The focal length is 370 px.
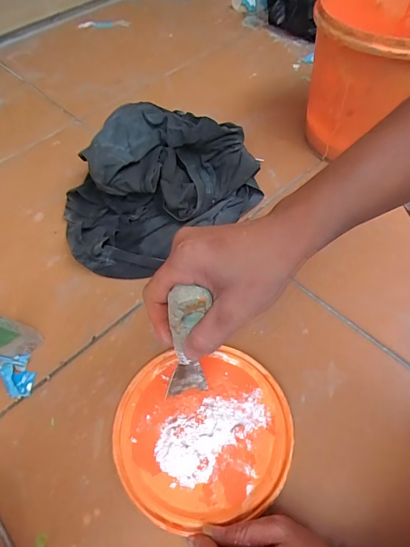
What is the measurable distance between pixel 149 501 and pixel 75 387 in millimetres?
143

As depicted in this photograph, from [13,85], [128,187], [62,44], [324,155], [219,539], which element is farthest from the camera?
[62,44]

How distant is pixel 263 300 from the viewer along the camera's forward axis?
245 millimetres

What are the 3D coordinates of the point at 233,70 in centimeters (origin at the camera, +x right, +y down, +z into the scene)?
(6.0, -42.6, 77.6)

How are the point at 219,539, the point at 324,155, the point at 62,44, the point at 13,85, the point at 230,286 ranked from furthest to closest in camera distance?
1. the point at 62,44
2. the point at 13,85
3. the point at 324,155
4. the point at 219,539
5. the point at 230,286

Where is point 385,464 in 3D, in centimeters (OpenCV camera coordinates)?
(16.9, 17.9, 34.5)

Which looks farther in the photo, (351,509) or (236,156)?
(236,156)

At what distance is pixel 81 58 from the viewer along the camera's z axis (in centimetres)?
83.4

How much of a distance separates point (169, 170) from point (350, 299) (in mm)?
302

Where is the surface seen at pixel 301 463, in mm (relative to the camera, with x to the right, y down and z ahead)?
(91, 179, 349)

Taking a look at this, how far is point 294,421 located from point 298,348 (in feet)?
0.270

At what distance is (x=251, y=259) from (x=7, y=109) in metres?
0.742

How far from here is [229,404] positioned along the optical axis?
15.27 inches

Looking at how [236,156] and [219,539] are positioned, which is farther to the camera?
[236,156]

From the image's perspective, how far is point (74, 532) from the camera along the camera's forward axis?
33.6cm

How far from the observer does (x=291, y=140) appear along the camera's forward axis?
623mm

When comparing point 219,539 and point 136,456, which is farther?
point 136,456

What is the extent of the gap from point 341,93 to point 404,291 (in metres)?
0.277

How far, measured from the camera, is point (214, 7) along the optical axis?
0.929 m

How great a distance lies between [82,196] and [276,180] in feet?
0.981

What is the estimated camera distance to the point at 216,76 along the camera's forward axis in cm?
77.9

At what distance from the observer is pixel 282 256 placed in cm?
23.9

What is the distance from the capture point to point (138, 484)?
0.353 m
